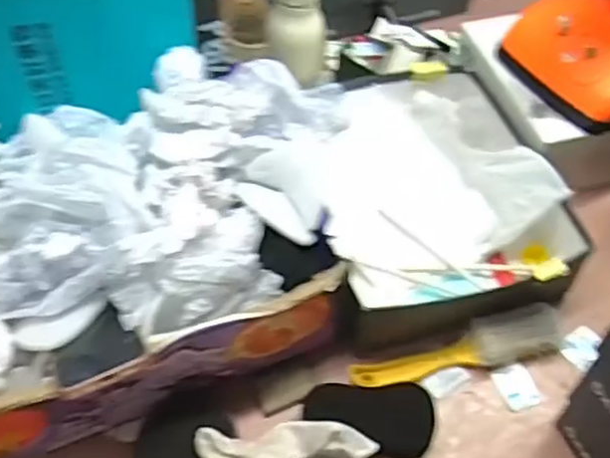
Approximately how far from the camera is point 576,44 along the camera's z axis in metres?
0.76

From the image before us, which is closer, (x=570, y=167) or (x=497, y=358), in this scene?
(x=497, y=358)

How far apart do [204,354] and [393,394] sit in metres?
0.19

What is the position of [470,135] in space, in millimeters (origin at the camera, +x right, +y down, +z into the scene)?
(213, -120, 895)

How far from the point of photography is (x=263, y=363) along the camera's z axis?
701 mm

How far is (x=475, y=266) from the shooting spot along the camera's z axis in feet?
2.62

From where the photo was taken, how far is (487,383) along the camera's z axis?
713 millimetres

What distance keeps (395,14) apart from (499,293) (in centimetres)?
46.8

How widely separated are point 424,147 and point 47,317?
0.45m

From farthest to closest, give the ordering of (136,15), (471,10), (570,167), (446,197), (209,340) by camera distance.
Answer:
(471,10), (570,167), (446,197), (136,15), (209,340)

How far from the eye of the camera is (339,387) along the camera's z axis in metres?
0.69

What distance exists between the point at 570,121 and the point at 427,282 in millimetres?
240

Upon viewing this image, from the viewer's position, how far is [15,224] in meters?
0.65

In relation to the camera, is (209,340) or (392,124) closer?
(209,340)

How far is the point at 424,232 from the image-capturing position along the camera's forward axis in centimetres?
81.4

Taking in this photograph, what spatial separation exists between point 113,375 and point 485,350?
14.24 inches

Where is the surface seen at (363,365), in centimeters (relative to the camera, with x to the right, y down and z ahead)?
(5.8, 13.5, 69.4)

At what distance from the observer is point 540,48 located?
0.79 m

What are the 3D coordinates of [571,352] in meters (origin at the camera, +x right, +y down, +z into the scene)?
(0.281, 0.130, 0.734)

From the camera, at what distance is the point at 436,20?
3.449 ft

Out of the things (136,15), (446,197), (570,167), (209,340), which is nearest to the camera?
(209,340)

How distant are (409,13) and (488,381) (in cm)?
55.3
